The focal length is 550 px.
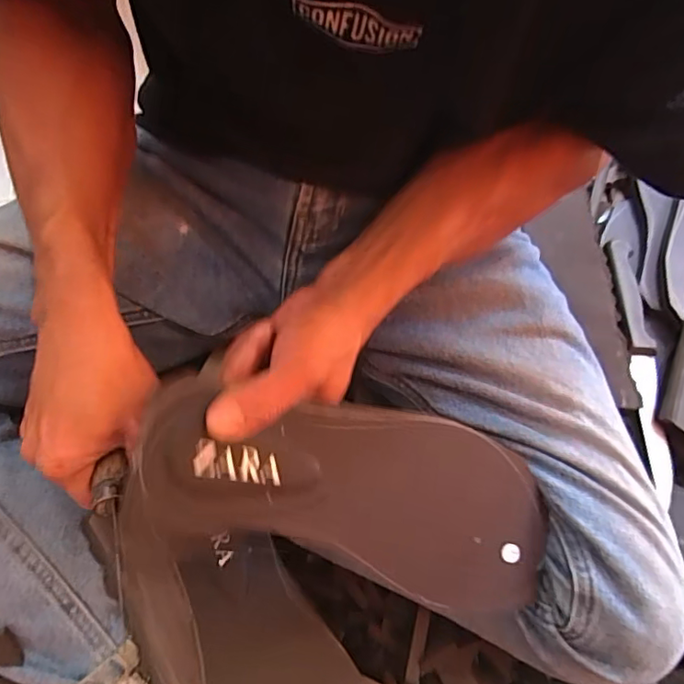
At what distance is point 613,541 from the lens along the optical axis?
0.324 meters

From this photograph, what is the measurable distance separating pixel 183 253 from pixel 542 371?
0.887ft

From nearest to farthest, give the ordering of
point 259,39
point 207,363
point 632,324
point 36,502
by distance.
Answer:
1. point 36,502
2. point 259,39
3. point 207,363
4. point 632,324

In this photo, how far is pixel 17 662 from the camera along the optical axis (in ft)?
1.085

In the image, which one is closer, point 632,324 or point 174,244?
point 174,244

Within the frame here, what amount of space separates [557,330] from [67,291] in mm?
321

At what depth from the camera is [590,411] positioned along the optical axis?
0.376m

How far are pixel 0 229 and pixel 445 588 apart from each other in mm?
375

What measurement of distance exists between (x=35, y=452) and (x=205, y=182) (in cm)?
22.7

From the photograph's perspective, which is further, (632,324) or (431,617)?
(632,324)

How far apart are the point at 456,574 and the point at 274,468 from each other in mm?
128

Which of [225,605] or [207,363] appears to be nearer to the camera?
[225,605]

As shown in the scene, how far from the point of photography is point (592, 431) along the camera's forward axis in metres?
0.365

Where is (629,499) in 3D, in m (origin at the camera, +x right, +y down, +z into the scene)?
(0.177, 0.098, 0.340)

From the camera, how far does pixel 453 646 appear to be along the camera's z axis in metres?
0.385

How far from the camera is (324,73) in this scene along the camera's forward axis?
0.407 m

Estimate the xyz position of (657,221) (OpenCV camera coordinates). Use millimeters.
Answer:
(315, -119, 569)

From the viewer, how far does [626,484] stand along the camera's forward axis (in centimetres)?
34.6

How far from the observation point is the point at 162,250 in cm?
40.1

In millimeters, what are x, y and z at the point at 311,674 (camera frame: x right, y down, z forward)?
(-21, 224, 354)

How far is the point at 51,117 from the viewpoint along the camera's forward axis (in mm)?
300

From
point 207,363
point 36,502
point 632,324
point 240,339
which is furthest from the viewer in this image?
point 632,324
